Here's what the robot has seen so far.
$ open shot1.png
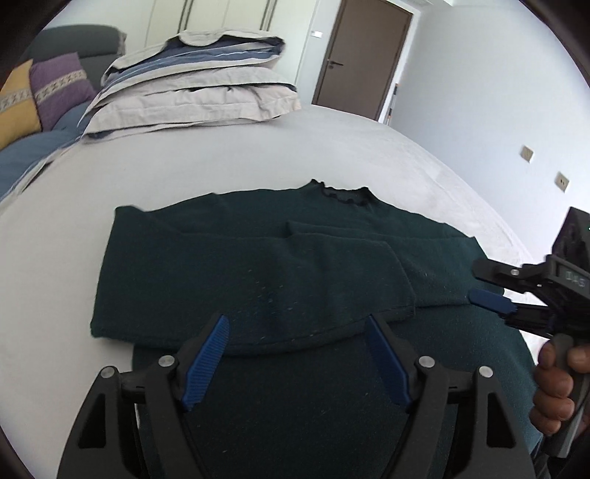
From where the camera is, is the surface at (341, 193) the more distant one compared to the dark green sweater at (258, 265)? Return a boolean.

True

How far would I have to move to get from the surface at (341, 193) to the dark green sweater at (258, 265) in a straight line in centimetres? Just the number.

20.1

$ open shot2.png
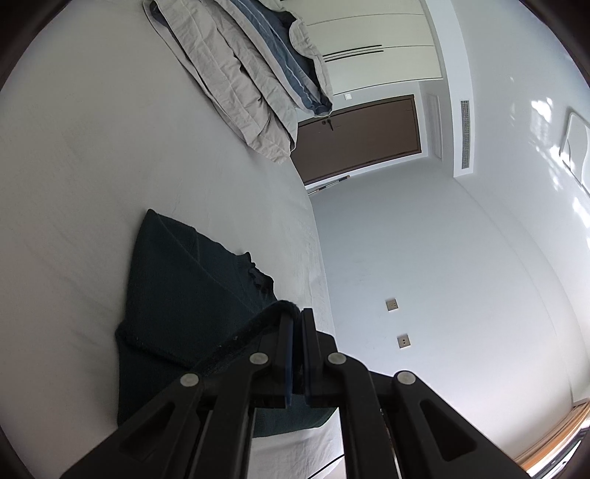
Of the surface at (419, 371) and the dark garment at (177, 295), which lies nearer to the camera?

dark garment at (177, 295)

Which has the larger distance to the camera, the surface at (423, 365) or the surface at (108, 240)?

surface at (423, 365)

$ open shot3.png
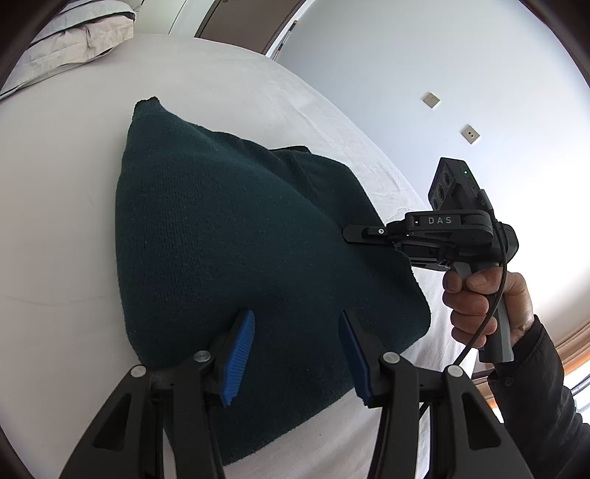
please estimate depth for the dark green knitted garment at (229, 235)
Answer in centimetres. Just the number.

13.5

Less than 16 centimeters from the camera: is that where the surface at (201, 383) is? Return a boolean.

True

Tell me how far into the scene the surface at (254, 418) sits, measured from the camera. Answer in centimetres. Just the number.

9.6

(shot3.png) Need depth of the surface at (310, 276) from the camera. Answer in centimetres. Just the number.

15.9

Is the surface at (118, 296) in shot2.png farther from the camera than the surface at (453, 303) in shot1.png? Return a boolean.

False

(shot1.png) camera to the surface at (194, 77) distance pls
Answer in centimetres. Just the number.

44.8

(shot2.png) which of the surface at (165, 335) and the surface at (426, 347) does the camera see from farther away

surface at (426, 347)

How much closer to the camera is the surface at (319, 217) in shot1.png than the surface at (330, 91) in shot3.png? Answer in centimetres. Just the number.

113.7

